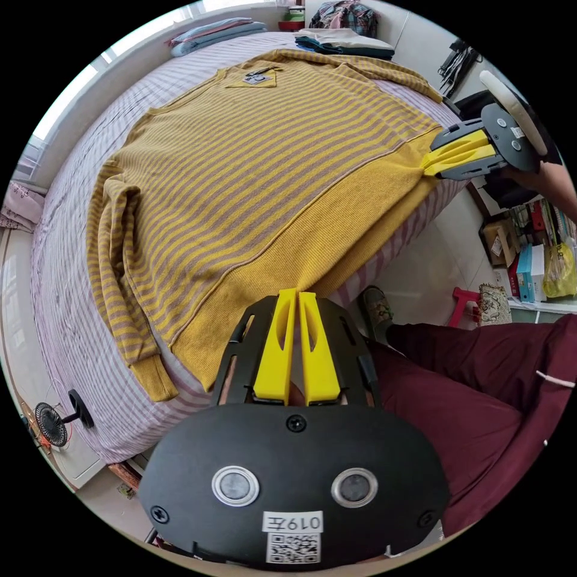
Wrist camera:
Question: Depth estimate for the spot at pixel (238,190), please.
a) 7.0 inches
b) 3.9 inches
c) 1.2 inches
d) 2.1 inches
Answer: a

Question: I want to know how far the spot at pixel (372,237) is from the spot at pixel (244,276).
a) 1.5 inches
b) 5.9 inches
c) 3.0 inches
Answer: b

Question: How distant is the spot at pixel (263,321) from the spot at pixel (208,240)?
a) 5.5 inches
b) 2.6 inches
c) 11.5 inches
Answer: a

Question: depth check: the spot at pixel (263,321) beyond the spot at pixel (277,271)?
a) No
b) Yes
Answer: a

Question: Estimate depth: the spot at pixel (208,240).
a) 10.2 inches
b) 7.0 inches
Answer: b

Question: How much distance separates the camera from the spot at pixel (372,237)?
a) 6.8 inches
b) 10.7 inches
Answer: a

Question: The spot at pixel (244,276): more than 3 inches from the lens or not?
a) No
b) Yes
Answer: b

